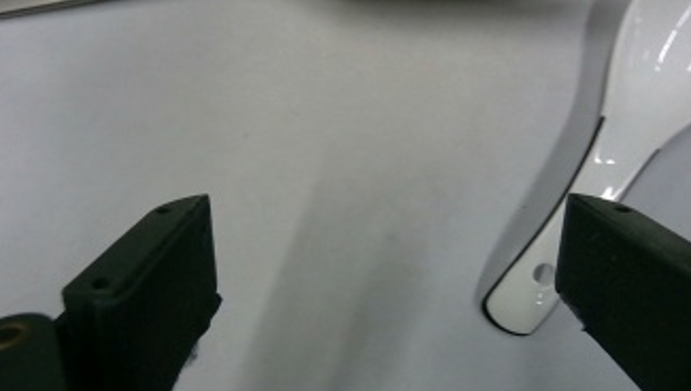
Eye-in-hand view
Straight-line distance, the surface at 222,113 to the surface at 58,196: 58 millimetres.
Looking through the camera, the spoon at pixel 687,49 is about 140 millimetres away.
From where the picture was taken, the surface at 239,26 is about 154 millimetres away.
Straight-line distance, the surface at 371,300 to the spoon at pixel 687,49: 125 millimetres.
